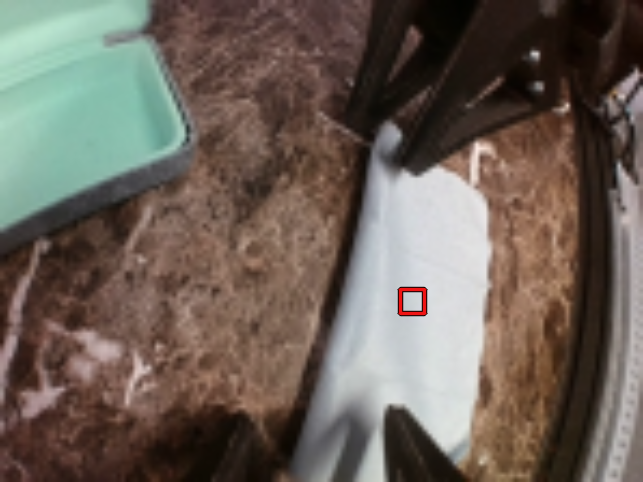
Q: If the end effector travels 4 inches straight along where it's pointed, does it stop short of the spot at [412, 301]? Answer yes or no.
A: no
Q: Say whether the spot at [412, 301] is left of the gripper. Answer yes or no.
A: no
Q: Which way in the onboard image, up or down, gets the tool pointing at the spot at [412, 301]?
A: up
